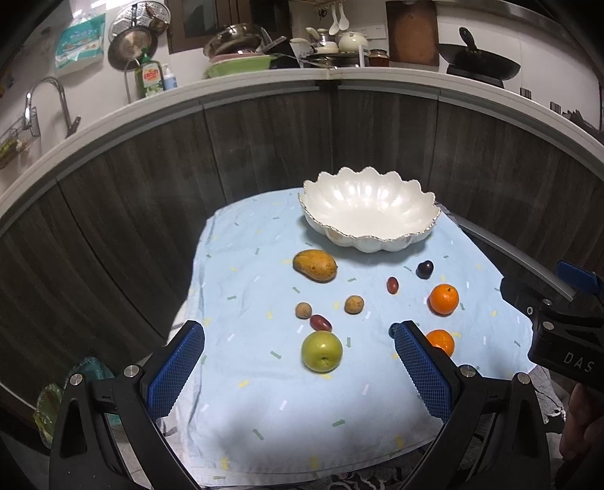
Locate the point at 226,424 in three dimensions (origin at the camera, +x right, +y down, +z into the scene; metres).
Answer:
(-0.081, 0.191, 0.202)

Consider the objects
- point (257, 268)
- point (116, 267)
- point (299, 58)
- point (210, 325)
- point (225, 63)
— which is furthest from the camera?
point (299, 58)

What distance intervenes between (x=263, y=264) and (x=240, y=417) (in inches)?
10.04

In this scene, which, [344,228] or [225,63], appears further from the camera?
[225,63]

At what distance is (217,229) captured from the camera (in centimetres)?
49.1

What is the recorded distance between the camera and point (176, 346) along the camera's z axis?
79 mm

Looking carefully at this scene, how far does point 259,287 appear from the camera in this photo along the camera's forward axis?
362mm

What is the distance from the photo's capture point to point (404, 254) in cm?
38.6

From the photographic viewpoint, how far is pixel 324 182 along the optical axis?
1.679ft

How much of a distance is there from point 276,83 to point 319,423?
2.448 ft

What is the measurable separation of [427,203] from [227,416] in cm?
50.5

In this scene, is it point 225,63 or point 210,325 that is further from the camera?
point 225,63

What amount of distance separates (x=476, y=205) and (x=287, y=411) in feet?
2.08

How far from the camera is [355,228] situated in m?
0.45

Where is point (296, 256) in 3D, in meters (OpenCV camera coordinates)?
(-0.003, 0.002, 0.379)

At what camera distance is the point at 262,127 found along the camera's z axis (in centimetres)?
57.4

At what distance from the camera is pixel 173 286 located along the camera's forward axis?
622mm
